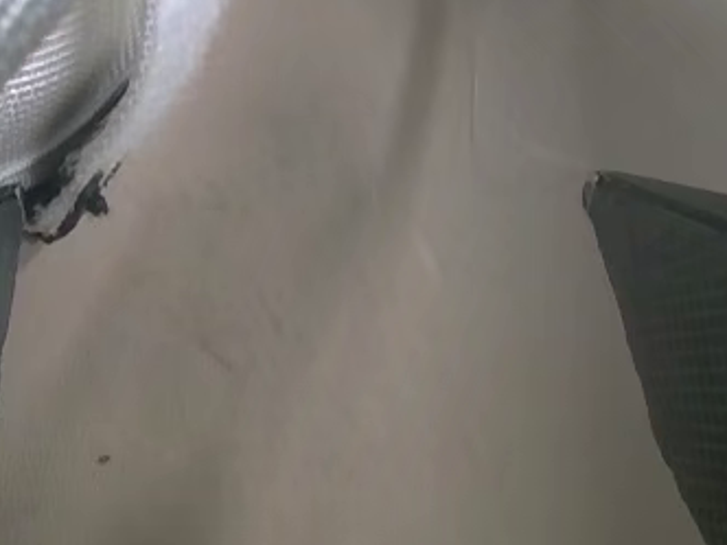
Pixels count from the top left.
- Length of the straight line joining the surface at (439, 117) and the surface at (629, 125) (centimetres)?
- ~4.9 centimetres
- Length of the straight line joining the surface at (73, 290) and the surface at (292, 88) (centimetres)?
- ~5.8 centimetres
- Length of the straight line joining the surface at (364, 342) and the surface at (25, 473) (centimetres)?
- ~5.4 centimetres
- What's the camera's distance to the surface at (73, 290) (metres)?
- ~0.118 metres
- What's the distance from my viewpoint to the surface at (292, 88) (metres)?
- ~0.154 metres
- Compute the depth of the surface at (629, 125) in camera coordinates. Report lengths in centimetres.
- ~19.3 centimetres
